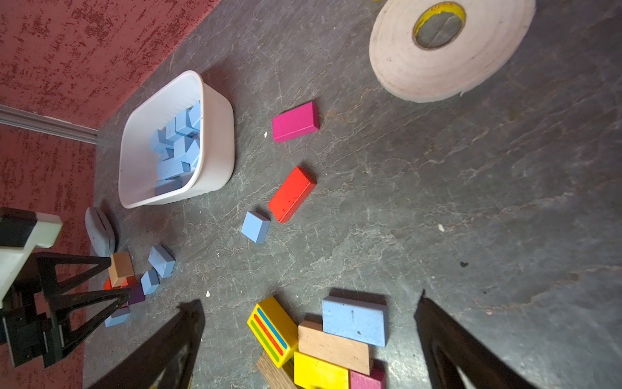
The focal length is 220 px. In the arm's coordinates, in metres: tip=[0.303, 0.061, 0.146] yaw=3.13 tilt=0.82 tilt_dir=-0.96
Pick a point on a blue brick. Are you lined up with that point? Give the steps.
Blue brick: at (353, 319)
Where the gripper would land if lowered straight down: (383, 271)
Offset right in the image ≈ -0.026 m
Offset up in the image ≈ -0.040 m
Image right, in the arm's axes = (cos(yaw), sin(yaw)) = (cos(3.13), sin(3.13)) = (-1.000, 0.012)
Image up, in the arm's axes = (-sin(yaw), cos(yaw)) = (-0.012, -1.000)
Move = offset right * image right + offset up * image up = -0.026 * (-1.000, 0.012) + (-0.040) * (-0.012, -1.000) = (0.026, 0.040) m
Goal = tip + move = (0.303, 0.061) + (0.026, 0.040) = (0.329, 0.101) m
Distance to move = sqrt(0.026^2 + 0.040^2) = 0.048 m
Lined up (within 0.02 m)? 0.048 >= 0.02, so no
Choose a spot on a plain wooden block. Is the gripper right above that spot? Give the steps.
Plain wooden block: at (333, 349)
Where the gripper would land if lowered straight down: (383, 271)
Offset right in the image ≈ -0.046 m
Offset up in the image ≈ -0.070 m
Image right, in the arm's axes = (cos(yaw), sin(yaw)) = (cos(3.13), sin(3.13)) = (-1.000, 0.012)
Image up, in the arm's axes = (-sin(yaw), cos(yaw)) = (-0.012, -1.000)
Move = offset right * image right + offset up * image up = -0.046 * (-1.000, 0.012) + (-0.070) * (-0.012, -1.000) = (0.047, 0.069) m
Goal = tip + move = (0.303, 0.061) + (0.047, 0.069) = (0.350, 0.130) m
Distance to move = sqrt(0.047^2 + 0.069^2) = 0.083 m
Lined up (within 0.02 m)? 0.083 >= 0.02, so no
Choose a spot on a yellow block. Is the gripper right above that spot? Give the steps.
Yellow block: at (316, 374)
Where the gripper would land if lowered straight down: (383, 271)
Offset right in the image ≈ -0.066 m
Offset up in the image ≈ -0.096 m
Image right, in the arm's axes = (cos(yaw), sin(yaw)) = (cos(3.13), sin(3.13)) = (-1.000, 0.012)
Image up, in the arm's axes = (-sin(yaw), cos(yaw)) = (-0.012, -1.000)
Move = offset right * image right + offset up * image up = -0.066 * (-1.000, 0.012) + (-0.096) * (-0.012, -1.000) = (0.067, 0.095) m
Goal = tip + move = (0.303, 0.061) + (0.067, 0.095) = (0.370, 0.156) m
Distance to move = sqrt(0.067^2 + 0.095^2) = 0.116 m
Lined up (within 0.02 m)? 0.116 >= 0.02, so no
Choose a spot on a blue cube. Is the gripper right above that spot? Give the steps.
Blue cube: at (256, 224)
Where the gripper would land if lowered straight down: (383, 271)
Offset right in the image ≈ -0.149 m
Offset up in the image ≈ 0.041 m
Image right, in the arm's axes = (cos(yaw), sin(yaw)) = (cos(3.13), sin(3.13)) = (-1.000, 0.012)
Image up, in the arm's axes = (-sin(yaw), cos(yaw)) = (-0.012, -1.000)
Move = offset right * image right + offset up * image up = -0.149 * (-1.000, 0.012) + 0.041 * (-0.012, -1.000) = (0.149, -0.043) m
Goal = tip + move = (0.303, 0.061) + (0.149, -0.043) = (0.452, 0.018) m
Distance to move = sqrt(0.149^2 + (-0.043)^2) = 0.155 m
Lined up (within 0.02 m)? 0.155 >= 0.02, so no
